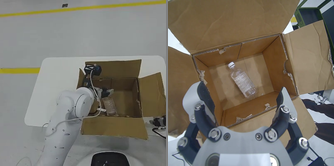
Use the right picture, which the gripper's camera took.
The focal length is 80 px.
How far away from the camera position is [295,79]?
282mm

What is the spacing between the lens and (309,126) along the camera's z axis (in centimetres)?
24.1

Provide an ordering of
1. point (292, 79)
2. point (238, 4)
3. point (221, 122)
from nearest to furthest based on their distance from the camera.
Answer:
point (238, 4) < point (221, 122) < point (292, 79)

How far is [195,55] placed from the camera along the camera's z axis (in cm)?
19.5

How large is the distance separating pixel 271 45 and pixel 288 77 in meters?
0.15

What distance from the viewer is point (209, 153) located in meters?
0.05

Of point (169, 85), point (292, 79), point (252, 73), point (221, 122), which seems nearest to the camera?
point (169, 85)

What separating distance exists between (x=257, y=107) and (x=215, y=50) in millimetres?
239

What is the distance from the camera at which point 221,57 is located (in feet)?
0.91

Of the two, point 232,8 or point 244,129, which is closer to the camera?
point 232,8

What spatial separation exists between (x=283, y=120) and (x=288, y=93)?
276 mm

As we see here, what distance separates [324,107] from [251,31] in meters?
1.07

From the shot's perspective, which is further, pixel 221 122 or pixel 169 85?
pixel 221 122

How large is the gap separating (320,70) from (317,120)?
5.439ft

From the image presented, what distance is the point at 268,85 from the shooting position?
0.42 metres

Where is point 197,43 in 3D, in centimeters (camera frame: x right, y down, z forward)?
(-13.2, -9.8, 16.9)

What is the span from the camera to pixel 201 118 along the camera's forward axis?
68 mm

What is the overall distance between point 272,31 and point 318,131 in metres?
0.93

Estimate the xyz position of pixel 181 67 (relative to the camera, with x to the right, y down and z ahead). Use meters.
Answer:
(-0.149, -0.035, 0.144)

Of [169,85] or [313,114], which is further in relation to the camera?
[313,114]

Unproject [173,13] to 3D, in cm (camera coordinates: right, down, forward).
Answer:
(-12.6, -11.5, 9.7)

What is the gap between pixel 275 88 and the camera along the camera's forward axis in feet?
1.32

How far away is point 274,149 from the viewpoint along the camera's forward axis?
2.08 inches
